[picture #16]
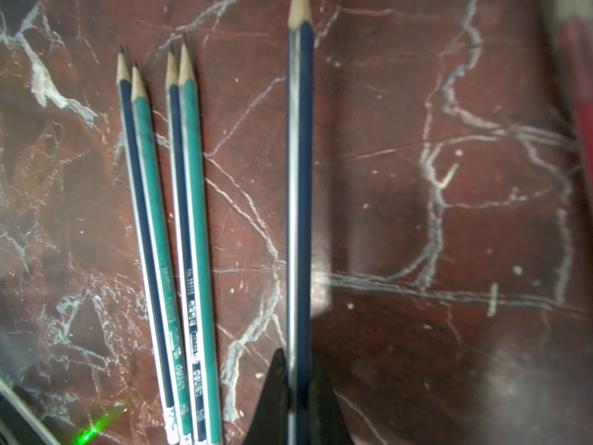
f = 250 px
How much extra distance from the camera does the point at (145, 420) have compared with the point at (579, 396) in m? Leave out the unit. 0.082
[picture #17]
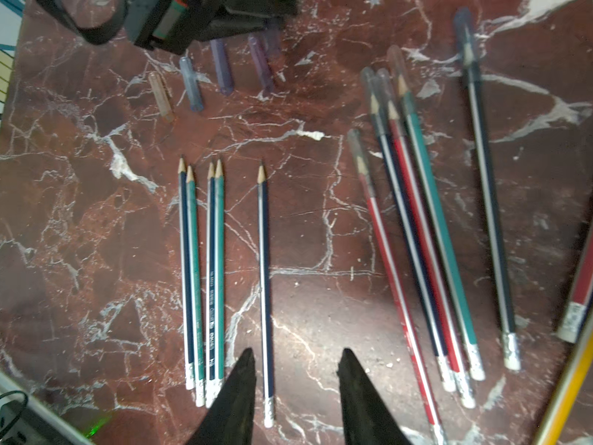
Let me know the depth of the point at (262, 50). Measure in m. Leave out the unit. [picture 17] 0.206
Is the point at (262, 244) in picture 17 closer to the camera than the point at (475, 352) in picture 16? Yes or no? No
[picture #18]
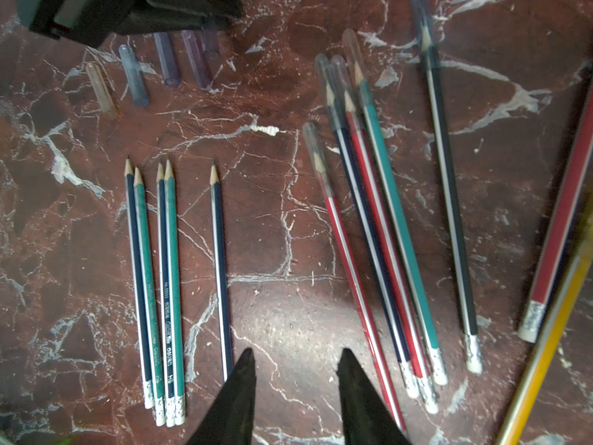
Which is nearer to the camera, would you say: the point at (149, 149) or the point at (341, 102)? point at (341, 102)
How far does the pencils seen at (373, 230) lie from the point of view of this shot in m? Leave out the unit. 0.149
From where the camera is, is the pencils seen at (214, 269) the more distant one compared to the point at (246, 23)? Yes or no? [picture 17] Yes
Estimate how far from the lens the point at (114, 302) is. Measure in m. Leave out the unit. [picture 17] 0.243
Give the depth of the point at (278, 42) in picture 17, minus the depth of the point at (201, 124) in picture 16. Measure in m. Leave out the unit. 0.096
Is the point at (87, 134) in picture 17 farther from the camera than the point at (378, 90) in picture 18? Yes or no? Yes
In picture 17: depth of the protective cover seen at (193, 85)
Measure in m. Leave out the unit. 0.219
